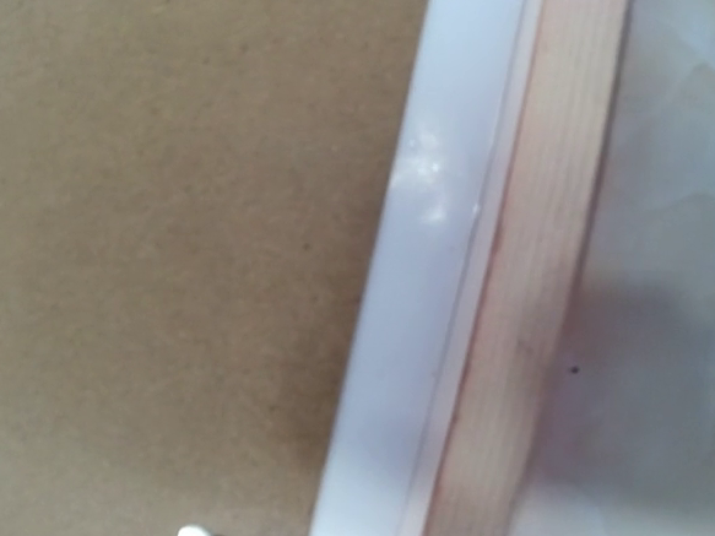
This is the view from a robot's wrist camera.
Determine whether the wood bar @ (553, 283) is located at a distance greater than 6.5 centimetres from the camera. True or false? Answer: true
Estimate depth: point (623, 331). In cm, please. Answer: 12.5 centimetres
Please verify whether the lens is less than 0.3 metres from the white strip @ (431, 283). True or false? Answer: true
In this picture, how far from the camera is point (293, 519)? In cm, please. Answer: 13.5 centimetres
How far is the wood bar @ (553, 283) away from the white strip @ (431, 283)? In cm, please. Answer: 2.4 centimetres
